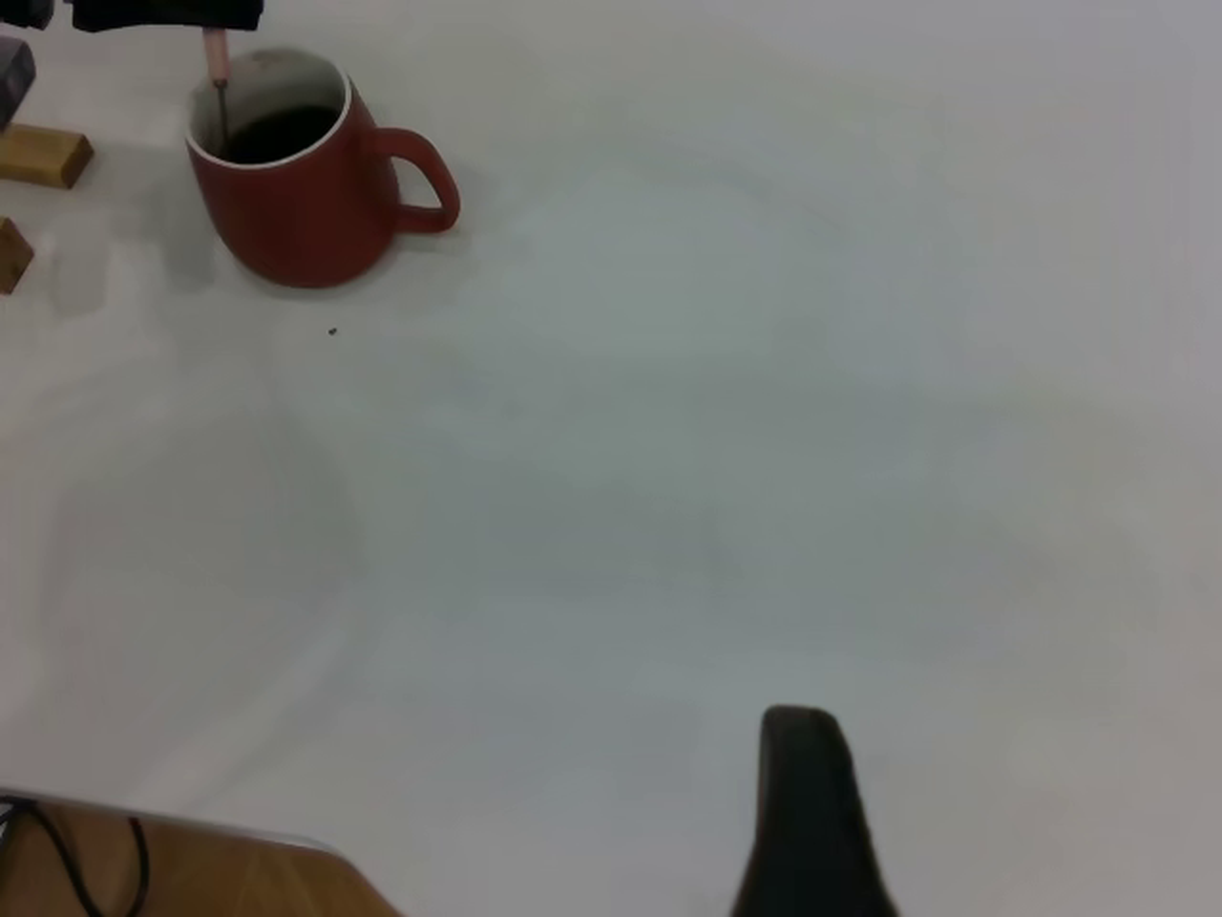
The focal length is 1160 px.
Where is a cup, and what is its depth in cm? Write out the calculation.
Pixel: (287, 190)
Edges: (208, 215), (376, 124)
Apparent span = sqrt((376 - 208)**2 + (215 - 124)**2) = 191 px
Actual span ~ 9.3 cm
Distance = focal length * actual span / apparent span = 1160 * 9.3 / 191 = 56.5 cm
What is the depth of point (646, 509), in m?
0.536
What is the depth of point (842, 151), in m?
0.643
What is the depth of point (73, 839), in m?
0.486
